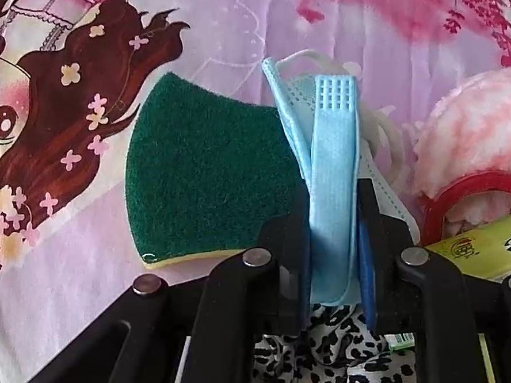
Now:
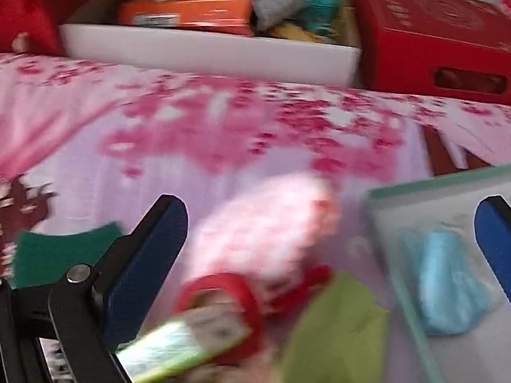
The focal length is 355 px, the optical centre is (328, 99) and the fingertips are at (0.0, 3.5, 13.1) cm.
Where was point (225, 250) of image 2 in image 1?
out of view
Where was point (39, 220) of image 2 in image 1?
[163, 61]
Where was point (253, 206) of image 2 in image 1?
out of view
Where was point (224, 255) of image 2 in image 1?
out of view
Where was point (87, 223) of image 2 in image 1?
[251, 73]
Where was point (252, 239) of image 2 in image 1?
out of view
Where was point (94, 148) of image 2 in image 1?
out of view
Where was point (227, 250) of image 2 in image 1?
out of view
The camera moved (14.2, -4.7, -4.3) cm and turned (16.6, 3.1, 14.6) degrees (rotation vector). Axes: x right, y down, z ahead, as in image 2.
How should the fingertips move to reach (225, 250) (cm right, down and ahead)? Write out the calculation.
In image 1: out of view, so can't triangulate
Depth ≈ 18.1 cm
Right of the camera ≈ -5.8 cm
Down from the camera ≈ 8.5 cm
From the fingertips = (right, down, depth) - fingertips = (-5.8, 8.5, 18.1) - (0.0, 3.5, 13.1) = (-5.8, 5.0, 5.0) cm
Between the fingers? no
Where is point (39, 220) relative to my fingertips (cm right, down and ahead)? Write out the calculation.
In image 1: (163, 61)
Lens distortion: too large to triangulate
Depth ≈ 20.4 cm
Right of the camera ≈ -23.5 cm
Down from the camera ≈ 9.8 cm
From the fingertips = (right, down, depth) - fingertips = (-23.5, 9.8, 20.4) - (0.0, 3.5, 13.1) = (-23.5, 6.3, 7.3) cm
Between the fingers? no
